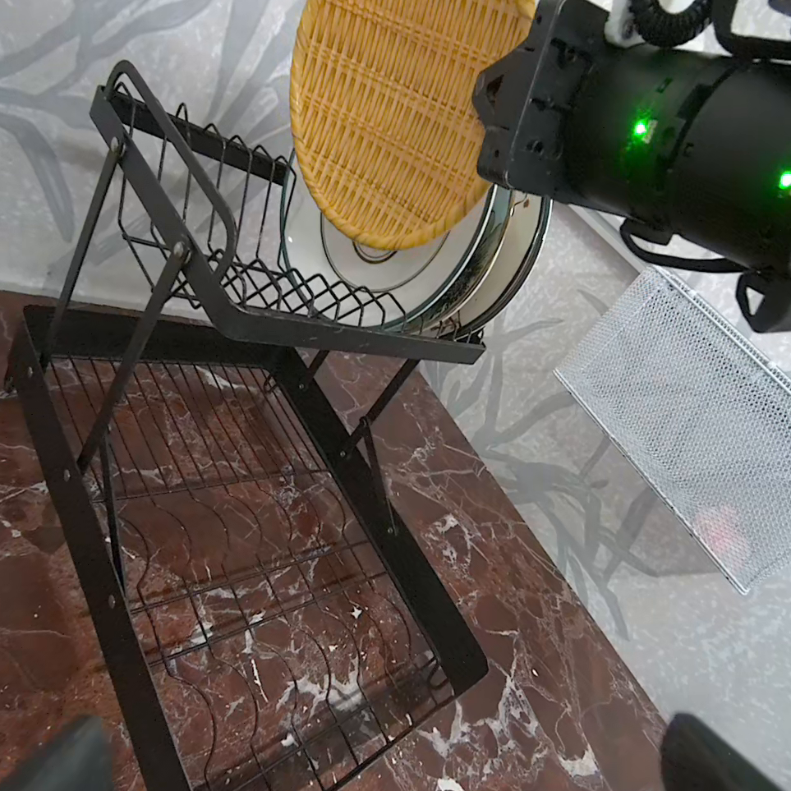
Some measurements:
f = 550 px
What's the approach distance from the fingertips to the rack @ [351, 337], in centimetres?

~26.9 cm.

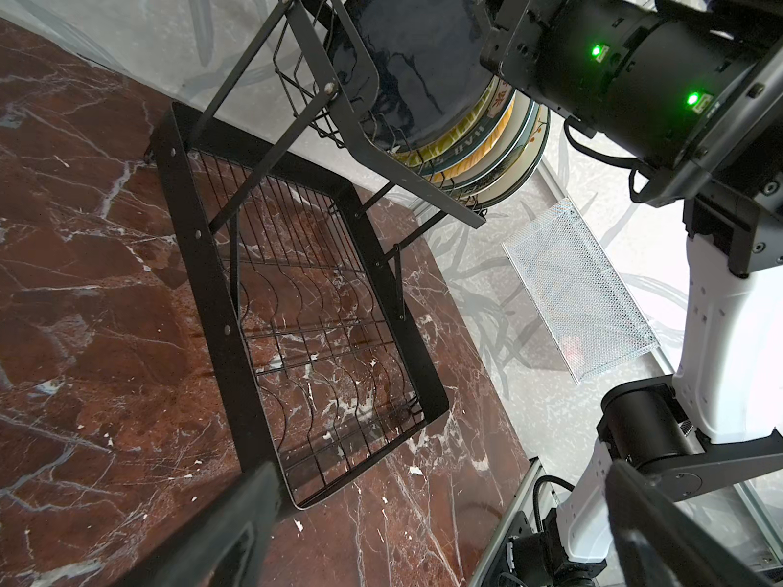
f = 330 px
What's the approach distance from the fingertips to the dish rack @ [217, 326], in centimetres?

~18.9 cm.

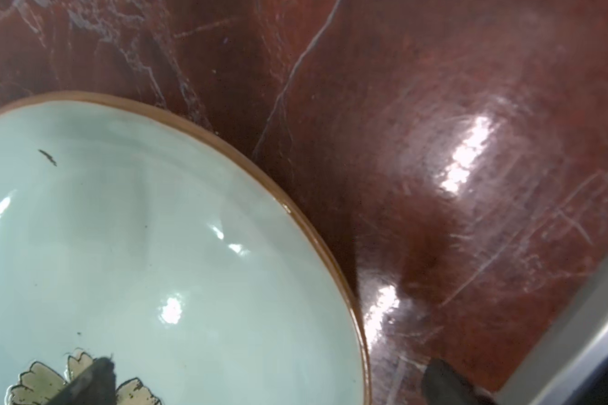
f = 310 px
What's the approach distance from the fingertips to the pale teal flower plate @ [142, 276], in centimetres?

~4.3 cm.

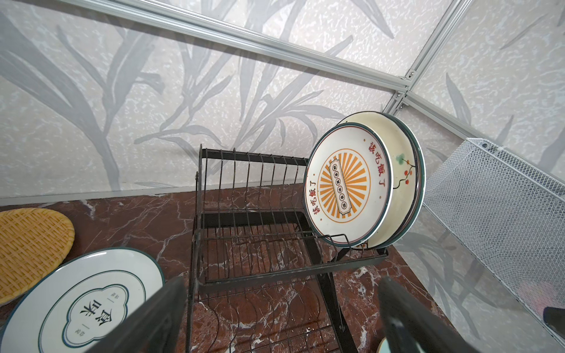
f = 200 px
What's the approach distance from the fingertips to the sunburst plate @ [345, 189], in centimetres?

~21.1 cm.

